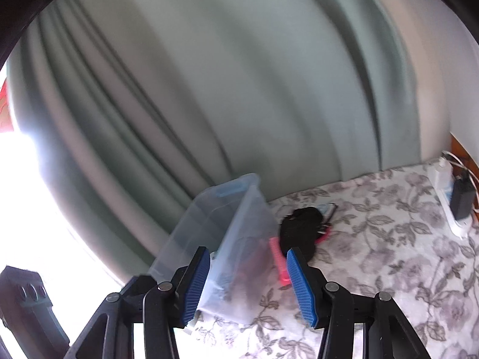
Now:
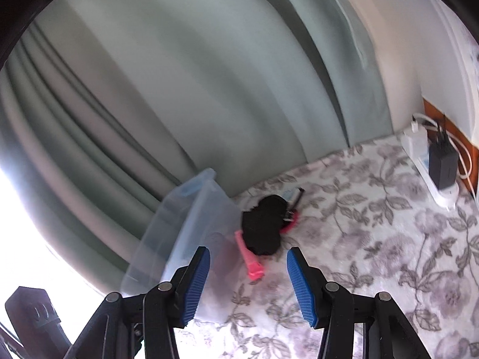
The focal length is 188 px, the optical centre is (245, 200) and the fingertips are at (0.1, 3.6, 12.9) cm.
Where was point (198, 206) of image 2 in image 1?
[243, 210]
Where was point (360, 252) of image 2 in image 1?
[385, 268]
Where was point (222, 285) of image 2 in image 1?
[251, 288]
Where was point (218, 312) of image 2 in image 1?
[245, 313]
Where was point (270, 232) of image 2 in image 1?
[305, 242]
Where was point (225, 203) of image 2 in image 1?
[263, 209]
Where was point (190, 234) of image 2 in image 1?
[235, 237]
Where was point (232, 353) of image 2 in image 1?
[256, 354]
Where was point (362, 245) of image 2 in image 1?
[387, 262]
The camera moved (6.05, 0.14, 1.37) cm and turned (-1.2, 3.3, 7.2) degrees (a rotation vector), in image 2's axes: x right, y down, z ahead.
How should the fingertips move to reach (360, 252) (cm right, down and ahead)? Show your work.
Same point in image 1: (385, 268)
Lens distortion: too large to triangulate
Depth ≈ 23.9 cm
Right of the camera ≈ 17.4 cm
Down from the camera ≈ 8.0 cm
From the fingertips = (right, down, depth) - fingertips = (17.4, 8.0, 23.9) - (0.1, 3.6, 12.9) = (17.3, 4.4, 11.0) cm
Would closing now pinch that exact spot? no
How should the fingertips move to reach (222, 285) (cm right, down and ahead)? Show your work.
Same point in image 1: (251, 288)
Lens distortion: too large to triangulate
Depth ≈ 32.5 cm
Right of the camera ≈ -4.3 cm
Down from the camera ≈ 16.0 cm
From the fingertips = (right, down, depth) - fingertips = (-4.3, 16.0, 32.5) - (0.1, 3.6, 12.9) = (-4.4, 12.4, 19.6) cm
Would closing now pinch that exact spot? no
